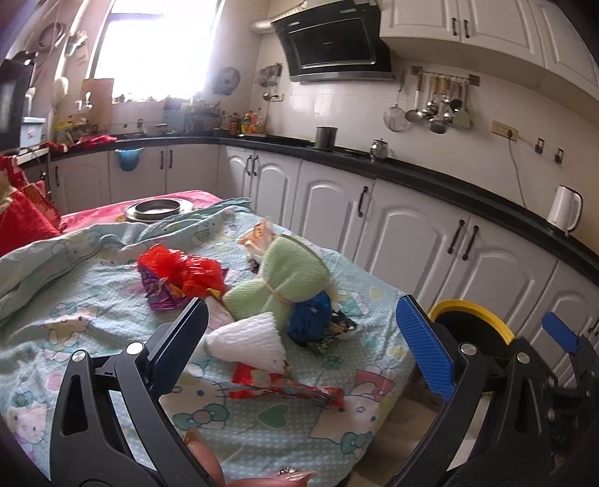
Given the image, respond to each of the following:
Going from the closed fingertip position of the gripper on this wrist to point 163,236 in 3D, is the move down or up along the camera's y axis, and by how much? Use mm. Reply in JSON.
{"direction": "up", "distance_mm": 38}

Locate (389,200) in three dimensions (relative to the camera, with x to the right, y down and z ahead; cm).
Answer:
(34.1, -14.4, 82.3)

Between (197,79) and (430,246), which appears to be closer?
(430,246)

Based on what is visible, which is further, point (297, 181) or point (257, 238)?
point (297, 181)

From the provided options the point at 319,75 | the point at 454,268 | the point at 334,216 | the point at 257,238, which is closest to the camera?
the point at 257,238

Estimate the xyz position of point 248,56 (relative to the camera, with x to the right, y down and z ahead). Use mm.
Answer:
(-531, -1890, 1810)

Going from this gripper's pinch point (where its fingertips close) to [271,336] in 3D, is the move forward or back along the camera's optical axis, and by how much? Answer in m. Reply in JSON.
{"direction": "forward", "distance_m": 0.051}

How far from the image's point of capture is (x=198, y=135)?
1702mm

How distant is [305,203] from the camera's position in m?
1.119

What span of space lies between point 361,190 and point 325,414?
83.7cm

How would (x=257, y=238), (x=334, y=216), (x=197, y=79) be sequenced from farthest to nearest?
(x=197, y=79) → (x=334, y=216) → (x=257, y=238)

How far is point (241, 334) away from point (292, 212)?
103.3 cm

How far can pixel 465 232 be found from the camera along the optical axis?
2.091 feet

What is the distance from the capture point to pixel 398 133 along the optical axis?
4.017ft

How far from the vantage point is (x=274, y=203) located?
128.0 cm

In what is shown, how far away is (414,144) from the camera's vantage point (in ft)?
3.860

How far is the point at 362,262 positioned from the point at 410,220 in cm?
28.3

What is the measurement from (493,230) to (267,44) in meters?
2.524

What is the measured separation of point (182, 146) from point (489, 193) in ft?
6.295

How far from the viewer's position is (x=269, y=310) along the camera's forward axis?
9.43 inches

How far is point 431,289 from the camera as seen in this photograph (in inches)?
30.00

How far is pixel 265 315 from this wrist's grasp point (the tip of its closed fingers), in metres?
0.077

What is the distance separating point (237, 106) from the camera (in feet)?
6.495

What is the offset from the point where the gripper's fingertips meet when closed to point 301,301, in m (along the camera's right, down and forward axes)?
(0.003, 0.035, 0.120)

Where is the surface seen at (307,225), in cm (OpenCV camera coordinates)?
(4.2, -6.5, 114.0)

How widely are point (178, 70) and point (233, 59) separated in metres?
0.578
